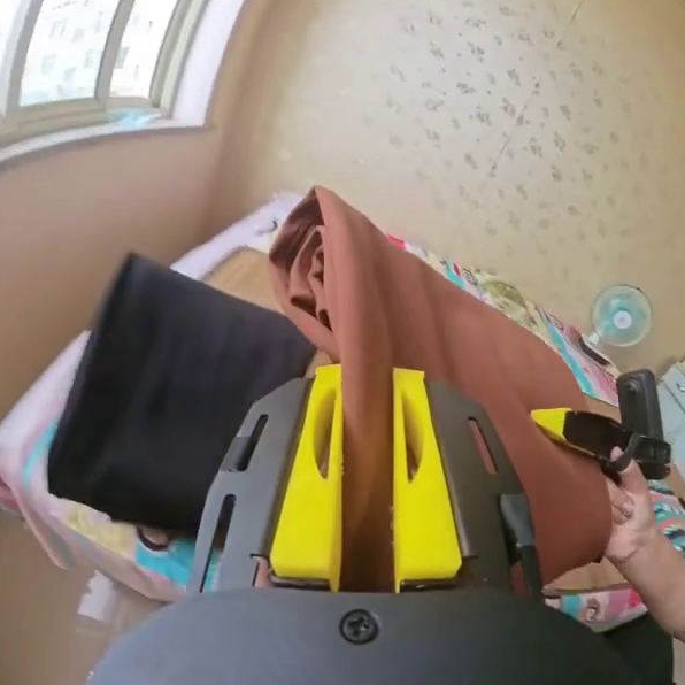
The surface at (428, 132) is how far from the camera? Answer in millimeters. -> ~1546 millimeters
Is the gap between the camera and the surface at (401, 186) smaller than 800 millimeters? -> no
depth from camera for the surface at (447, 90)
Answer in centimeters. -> ~140.0 centimeters
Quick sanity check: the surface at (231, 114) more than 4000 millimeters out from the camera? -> no
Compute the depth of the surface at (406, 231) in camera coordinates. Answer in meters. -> ~1.866 meters
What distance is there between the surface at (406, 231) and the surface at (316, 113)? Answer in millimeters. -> ~866 millimeters
